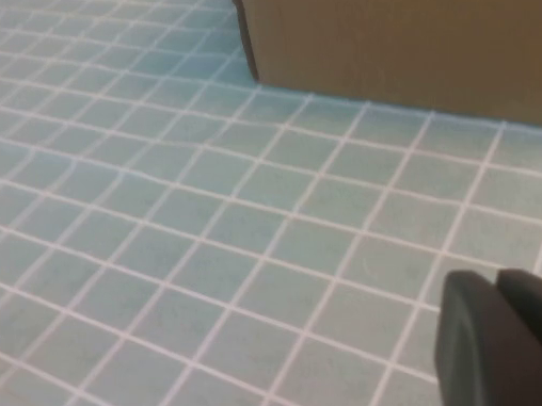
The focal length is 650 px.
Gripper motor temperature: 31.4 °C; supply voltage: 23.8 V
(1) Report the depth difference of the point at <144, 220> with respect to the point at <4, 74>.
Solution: -20.4 cm
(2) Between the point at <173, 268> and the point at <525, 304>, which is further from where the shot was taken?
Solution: the point at <173, 268>
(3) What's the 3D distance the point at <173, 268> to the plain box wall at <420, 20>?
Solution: 22.0 cm
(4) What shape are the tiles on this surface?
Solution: They are square, though the camera's angle makes them look slanted.
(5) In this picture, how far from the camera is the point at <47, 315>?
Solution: 39.5 cm
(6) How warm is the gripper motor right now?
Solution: 31.4 °C
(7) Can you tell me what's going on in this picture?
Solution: The camera is looking across a surface of grey-green tiles divided by pale lines. A plain brown object that looks like a cardboard box stands at the top, and dark, rounded gripper tips poke in at the lower right. Nothing is being held that I can see.
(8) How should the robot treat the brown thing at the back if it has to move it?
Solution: Push gently, without denting its side.
